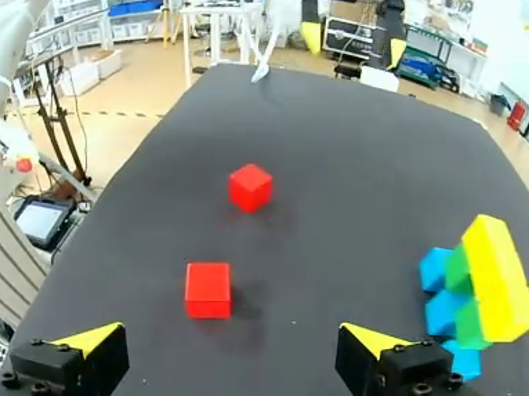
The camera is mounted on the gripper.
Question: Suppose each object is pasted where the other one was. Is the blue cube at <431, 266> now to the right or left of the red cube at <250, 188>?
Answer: left

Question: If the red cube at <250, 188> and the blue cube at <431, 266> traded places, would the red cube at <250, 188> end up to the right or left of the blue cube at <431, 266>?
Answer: right

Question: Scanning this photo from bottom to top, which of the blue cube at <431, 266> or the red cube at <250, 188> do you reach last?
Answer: the red cube

